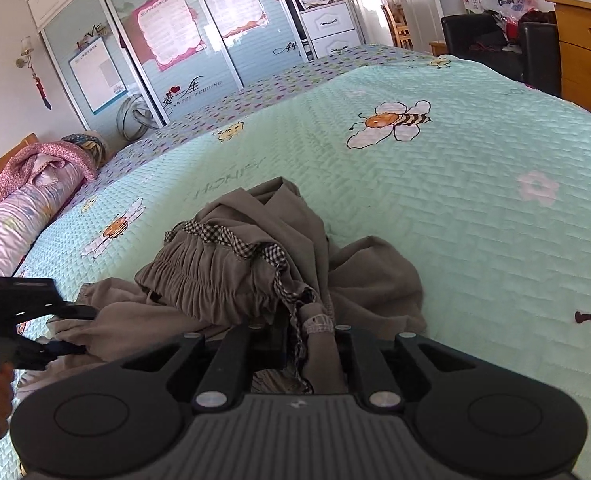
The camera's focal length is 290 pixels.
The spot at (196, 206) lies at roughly 45.0cm from the camera.
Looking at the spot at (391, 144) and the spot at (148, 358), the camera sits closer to the spot at (148, 358).
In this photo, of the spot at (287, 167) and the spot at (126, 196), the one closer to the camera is the spot at (287, 167).
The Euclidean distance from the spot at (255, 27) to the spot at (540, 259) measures 239.8cm.
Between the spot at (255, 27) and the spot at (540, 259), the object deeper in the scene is the spot at (255, 27).
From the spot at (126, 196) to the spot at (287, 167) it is 50.9cm.
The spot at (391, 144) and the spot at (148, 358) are 38.5cm apart.
